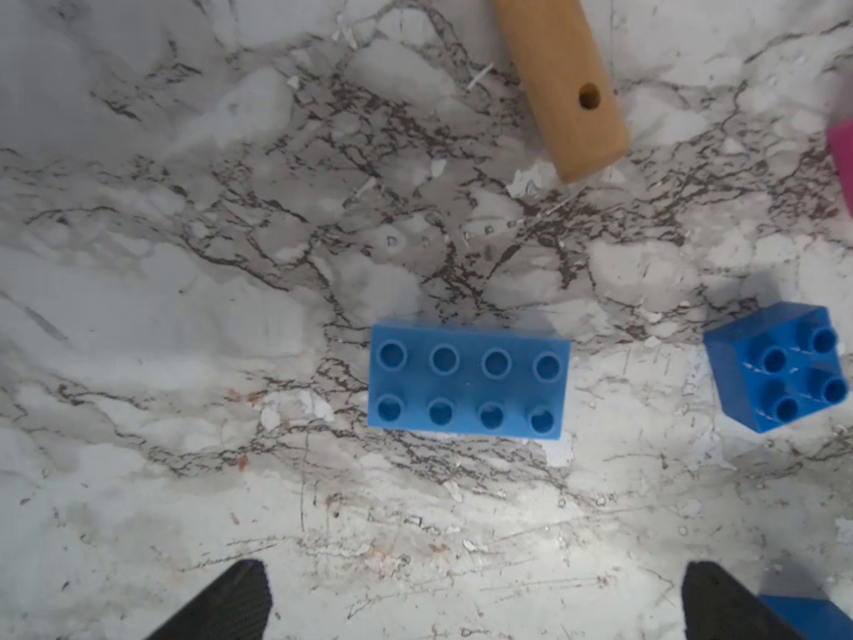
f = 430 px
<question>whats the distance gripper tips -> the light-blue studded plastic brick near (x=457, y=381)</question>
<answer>approx. 2.3 in</answer>
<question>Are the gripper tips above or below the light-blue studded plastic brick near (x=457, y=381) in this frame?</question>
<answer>below</answer>
